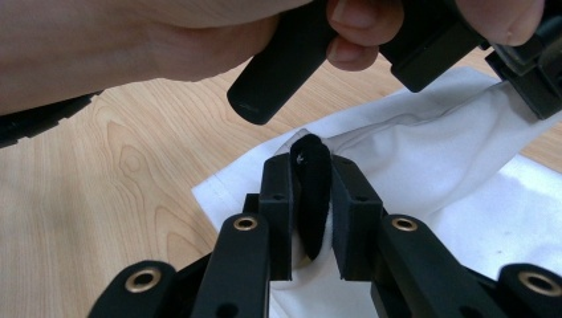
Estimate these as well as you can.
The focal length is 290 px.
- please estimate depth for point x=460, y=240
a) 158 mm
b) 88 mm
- a
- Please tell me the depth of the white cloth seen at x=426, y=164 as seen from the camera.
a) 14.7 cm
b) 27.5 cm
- a
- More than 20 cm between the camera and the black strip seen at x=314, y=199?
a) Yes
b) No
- b
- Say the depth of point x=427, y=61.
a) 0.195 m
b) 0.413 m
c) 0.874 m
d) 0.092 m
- d
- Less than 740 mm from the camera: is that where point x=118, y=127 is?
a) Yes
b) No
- a
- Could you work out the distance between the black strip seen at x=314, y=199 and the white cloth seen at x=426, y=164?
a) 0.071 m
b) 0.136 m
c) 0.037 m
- a
